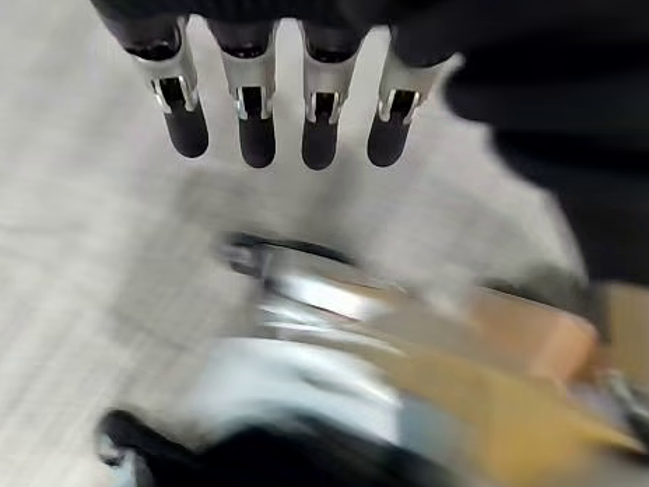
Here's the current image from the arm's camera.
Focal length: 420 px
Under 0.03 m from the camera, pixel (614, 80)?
no
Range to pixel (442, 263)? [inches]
About 24.4 in from the camera.
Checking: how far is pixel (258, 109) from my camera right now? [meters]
The camera is 0.149 m from pixel (258, 109).
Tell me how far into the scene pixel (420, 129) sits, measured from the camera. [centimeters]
Somewhere near 60.5 cm.
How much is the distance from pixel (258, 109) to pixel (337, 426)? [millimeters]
Looks like 141 mm.
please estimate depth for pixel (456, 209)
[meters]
Depth: 0.623 m.
